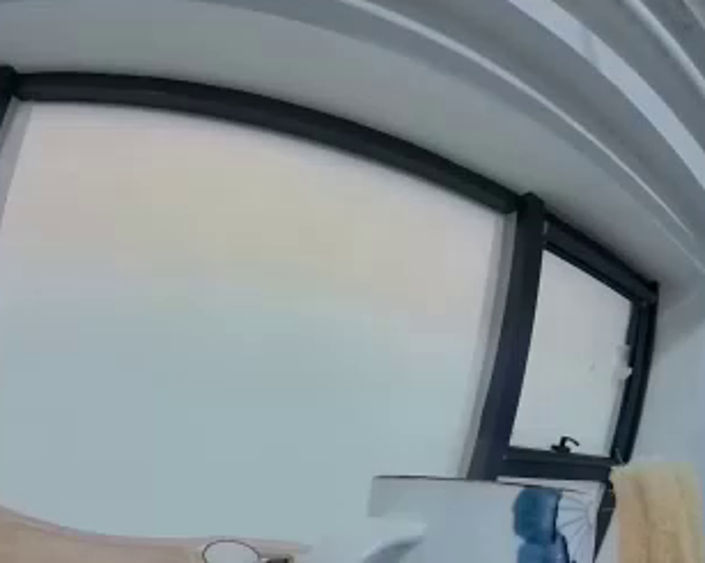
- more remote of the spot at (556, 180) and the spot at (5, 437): The spot at (556, 180).
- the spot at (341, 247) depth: 979 millimeters.
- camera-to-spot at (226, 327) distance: 836 millimeters.
